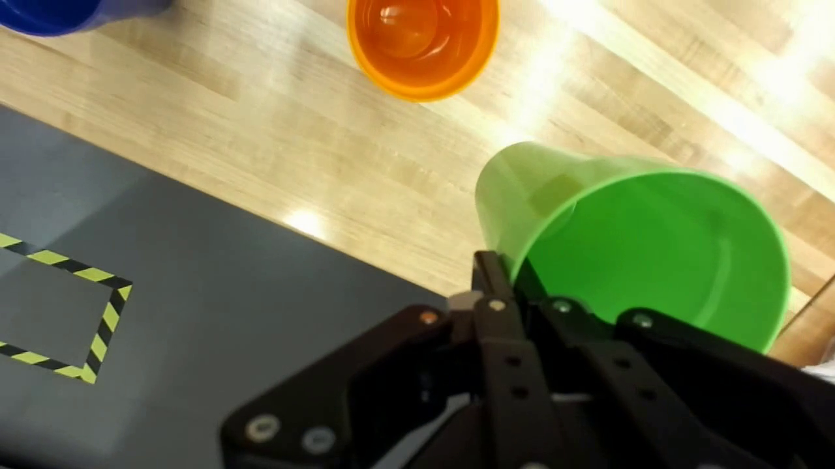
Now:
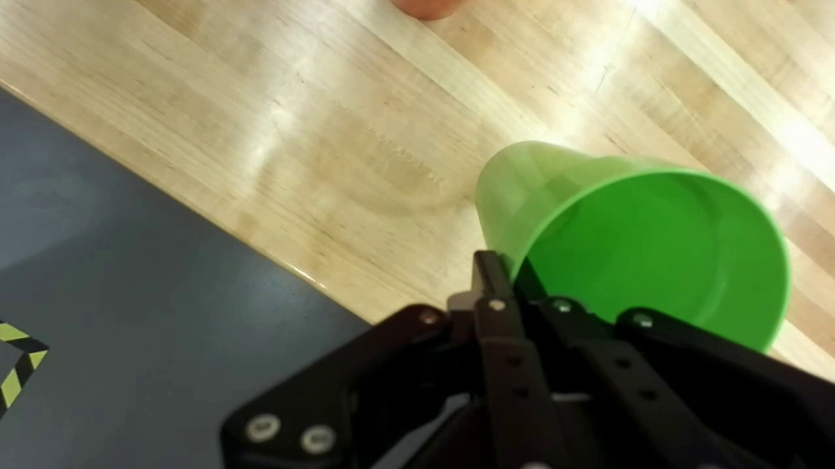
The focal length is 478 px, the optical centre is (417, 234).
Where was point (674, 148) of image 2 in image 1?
[605, 123]
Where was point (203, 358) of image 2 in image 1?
[259, 278]
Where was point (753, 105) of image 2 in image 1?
[668, 80]
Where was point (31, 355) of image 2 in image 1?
[120, 290]
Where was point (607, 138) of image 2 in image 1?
[551, 122]
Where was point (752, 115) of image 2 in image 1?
[668, 88]
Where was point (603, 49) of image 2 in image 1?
[543, 58]
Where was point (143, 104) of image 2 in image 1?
[212, 151]
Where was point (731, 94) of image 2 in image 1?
[649, 74]
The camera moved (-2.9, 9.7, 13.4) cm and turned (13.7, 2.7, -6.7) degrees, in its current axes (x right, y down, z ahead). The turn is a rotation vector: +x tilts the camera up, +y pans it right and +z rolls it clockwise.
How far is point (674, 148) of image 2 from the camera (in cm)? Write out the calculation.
Match in image 1: (605, 123)
Lens distortion: small
With the camera's turn undone = (605, 123) rotated by (-13.7, -2.7, 6.7) degrees = (580, 260)
Parallax in y = 260 - 148 = 112 px
Pixels from centre = 260 - 234 = 26 px
Depth = (focal length * move down - pixels from centre * move ahead) / parallax = (478 * 9.7 - 26 * 13.4) / 112 = (4636.6 - 348.4) / 112 = 4288.2 / 112 = 38.3 cm
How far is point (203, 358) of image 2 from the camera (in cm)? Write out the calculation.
Match in image 1: (259, 278)
Lens distortion: small
With the camera's turn undone = (259, 278) rotated by (-13.7, -2.7, 6.7) degrees = (214, 378)
Parallax in y = 378 - 358 = 20 px
Pixels from centre = 378 - 234 = 144 px
Depth = (focal length * move down - pixels from centre * move ahead) / parallax = (478 * 9.7 - 144 * 13.4) / 20 = (4636.6 - 1929.6) / 20 = 2707 / 20 = 135.3 cm
